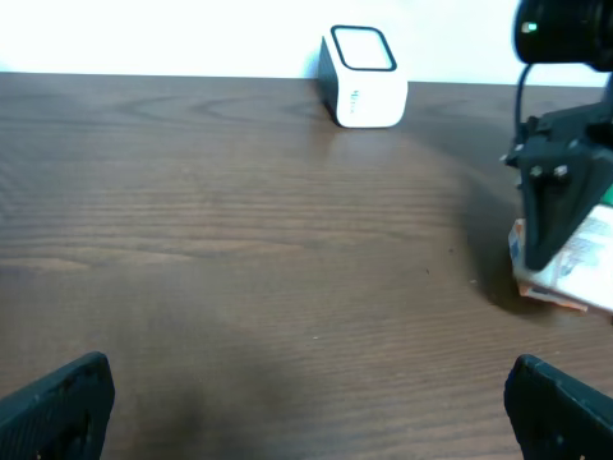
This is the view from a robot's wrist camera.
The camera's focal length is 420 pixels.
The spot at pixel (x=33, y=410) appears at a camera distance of 2.9 in.
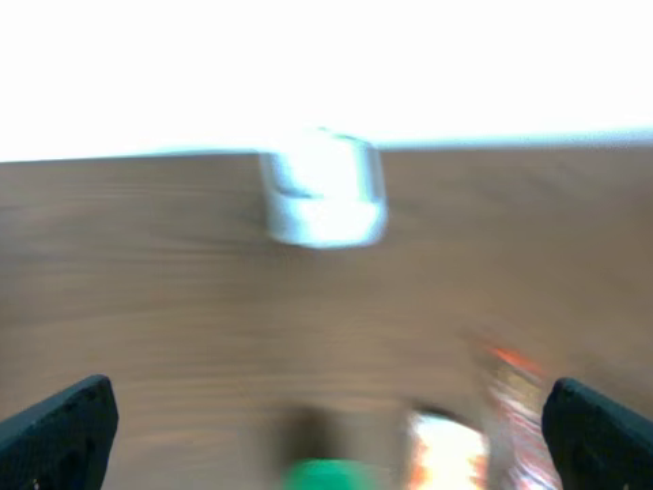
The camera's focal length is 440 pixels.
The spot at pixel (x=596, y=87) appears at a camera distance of 26.4 in.
